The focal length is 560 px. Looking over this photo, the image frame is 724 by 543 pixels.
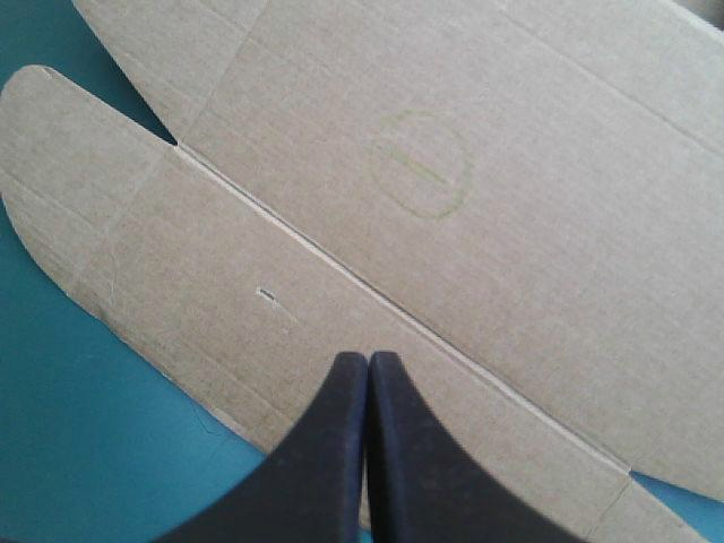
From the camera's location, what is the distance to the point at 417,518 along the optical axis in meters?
0.06

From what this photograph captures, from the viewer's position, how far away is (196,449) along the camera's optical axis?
28.0cm

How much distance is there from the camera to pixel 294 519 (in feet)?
0.21

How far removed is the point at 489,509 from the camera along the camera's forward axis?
6.6cm

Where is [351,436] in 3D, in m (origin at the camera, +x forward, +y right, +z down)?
(0.085, -0.001, 0.029)

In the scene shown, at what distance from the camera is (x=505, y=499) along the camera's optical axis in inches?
2.73

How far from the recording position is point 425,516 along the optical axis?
0.06 m

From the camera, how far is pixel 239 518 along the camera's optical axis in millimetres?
63

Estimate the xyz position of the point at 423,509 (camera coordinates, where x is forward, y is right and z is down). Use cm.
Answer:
(6.6, 0.7, 3.1)

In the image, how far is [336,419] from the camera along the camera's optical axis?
8.9 centimetres

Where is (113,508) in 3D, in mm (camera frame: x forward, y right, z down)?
(273, -120, 128)

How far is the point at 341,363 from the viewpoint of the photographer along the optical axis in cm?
11.1
